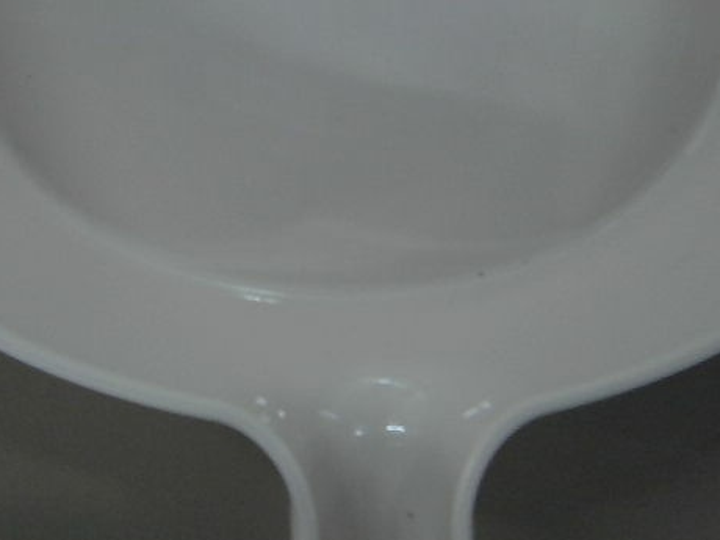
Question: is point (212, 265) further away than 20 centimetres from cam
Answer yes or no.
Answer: No

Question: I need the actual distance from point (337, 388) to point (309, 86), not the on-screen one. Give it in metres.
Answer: 0.07 metres

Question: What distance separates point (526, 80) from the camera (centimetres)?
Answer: 17 centimetres

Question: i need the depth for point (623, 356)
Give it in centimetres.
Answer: 13 centimetres

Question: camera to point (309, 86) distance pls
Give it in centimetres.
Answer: 17 centimetres

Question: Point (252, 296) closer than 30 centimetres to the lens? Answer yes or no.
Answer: Yes

